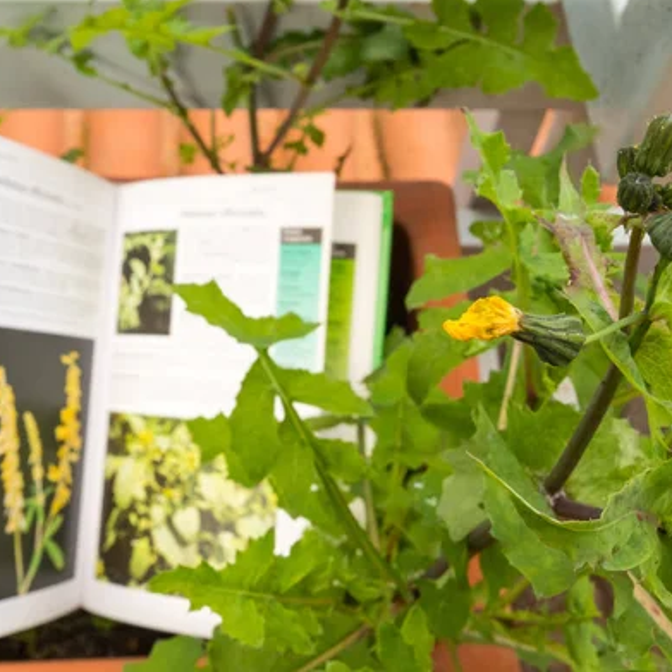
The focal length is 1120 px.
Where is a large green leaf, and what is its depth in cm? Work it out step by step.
Position in the image: (263, 593)
Edge pixels: (148, 586), (337, 597)
Size in pixels = √((337 - 148)² + (597 - 586)²) = 189 px
Actual size ≈ 6.4 cm
Depth = focal length × actual size / size in pixels = 1120 × 6.4 / 189 = 37.9 cm
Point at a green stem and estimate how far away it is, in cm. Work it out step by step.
Position in the image: (612, 373)
Edge pixels: (554, 494), (643, 229)
Size in pixels = √((643 - 554)² + (494 - 229)²) = 280 px
Actual size ≈ 7.6 cm
Depth = focal length × actual size / size in pixels = 1120 × 7.6 / 280 = 30.4 cm
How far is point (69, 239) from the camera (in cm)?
52.9
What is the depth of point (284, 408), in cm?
39.0
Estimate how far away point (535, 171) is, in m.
0.42
